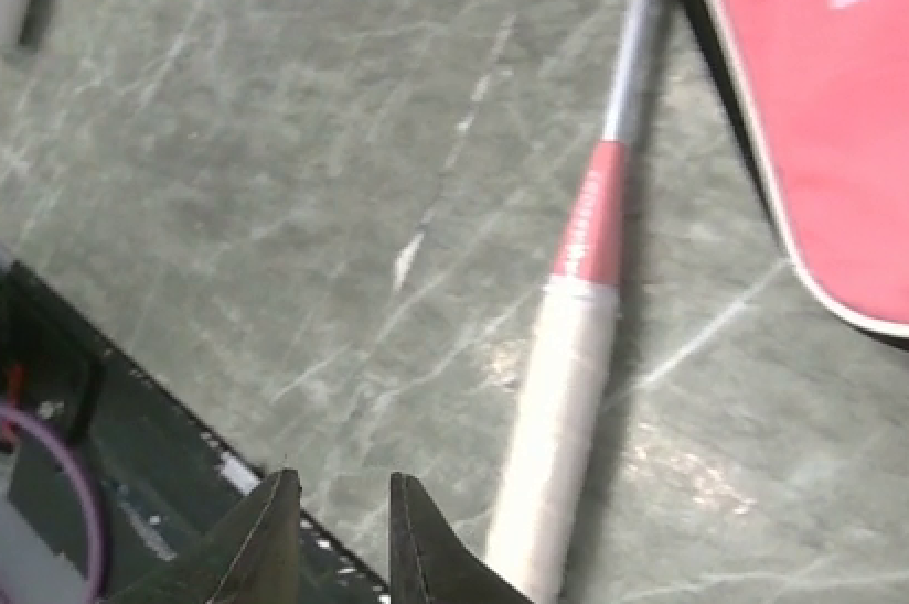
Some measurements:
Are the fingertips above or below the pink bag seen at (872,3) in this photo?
below
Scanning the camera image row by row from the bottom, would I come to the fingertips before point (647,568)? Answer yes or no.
no
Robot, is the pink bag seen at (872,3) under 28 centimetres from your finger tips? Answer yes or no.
yes
